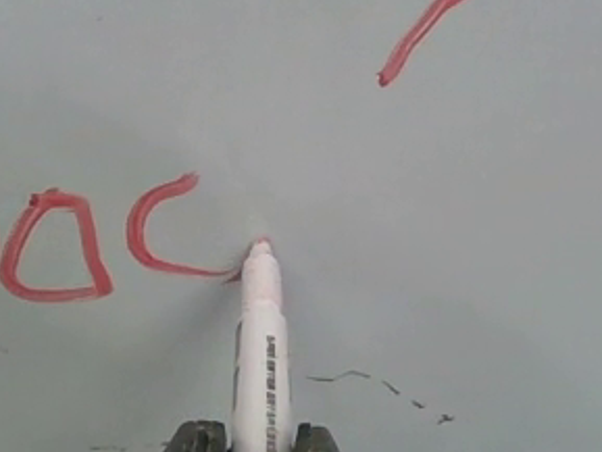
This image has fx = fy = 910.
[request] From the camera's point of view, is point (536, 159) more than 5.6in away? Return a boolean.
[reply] true
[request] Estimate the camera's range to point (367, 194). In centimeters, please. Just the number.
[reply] 19.6
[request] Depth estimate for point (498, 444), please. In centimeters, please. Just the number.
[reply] 23.6
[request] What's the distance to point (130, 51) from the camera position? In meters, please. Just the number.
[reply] 0.174
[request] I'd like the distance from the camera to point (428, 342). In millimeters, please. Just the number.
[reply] 217
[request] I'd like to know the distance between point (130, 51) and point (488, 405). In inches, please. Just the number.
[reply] 4.9
